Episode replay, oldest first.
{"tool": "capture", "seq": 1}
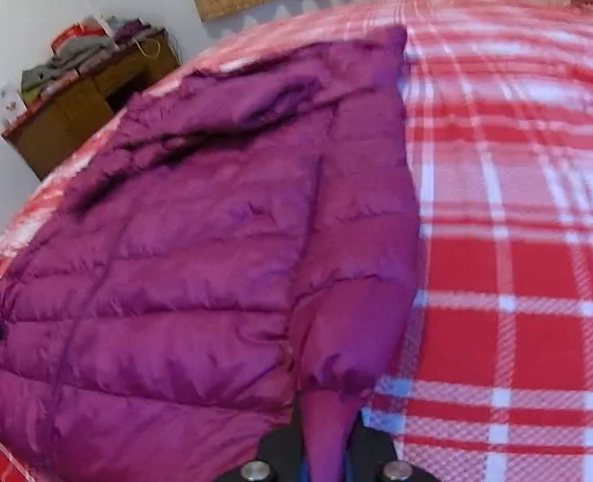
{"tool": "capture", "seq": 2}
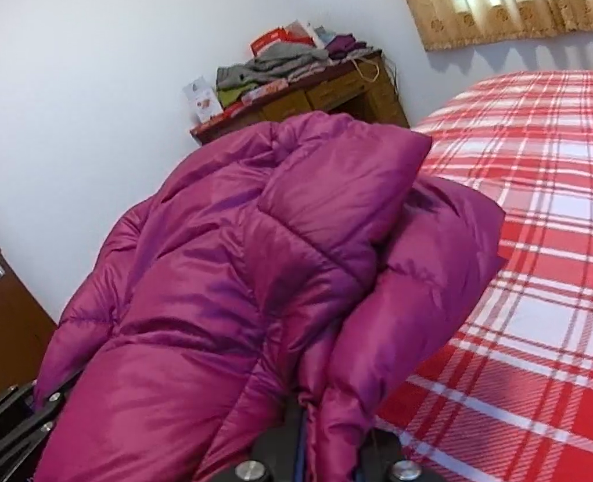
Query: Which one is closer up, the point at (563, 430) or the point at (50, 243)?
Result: the point at (563, 430)
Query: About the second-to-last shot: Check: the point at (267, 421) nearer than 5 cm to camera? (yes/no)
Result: no
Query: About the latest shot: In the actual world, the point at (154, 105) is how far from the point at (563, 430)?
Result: 218.8 cm
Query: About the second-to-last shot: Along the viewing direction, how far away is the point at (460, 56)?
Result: 37.7 cm
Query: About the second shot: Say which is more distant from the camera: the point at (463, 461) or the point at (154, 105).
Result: the point at (154, 105)
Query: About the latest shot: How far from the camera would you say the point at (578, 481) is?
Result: 10.7 cm
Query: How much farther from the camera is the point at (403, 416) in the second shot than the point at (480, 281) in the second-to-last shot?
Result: 5.3 cm
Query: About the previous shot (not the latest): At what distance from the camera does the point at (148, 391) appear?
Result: 14.2 cm
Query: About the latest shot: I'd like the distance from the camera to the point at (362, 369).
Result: 9.0 cm
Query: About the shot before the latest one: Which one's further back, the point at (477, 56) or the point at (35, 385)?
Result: the point at (477, 56)
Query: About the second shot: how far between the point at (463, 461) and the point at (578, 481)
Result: 6.9 cm
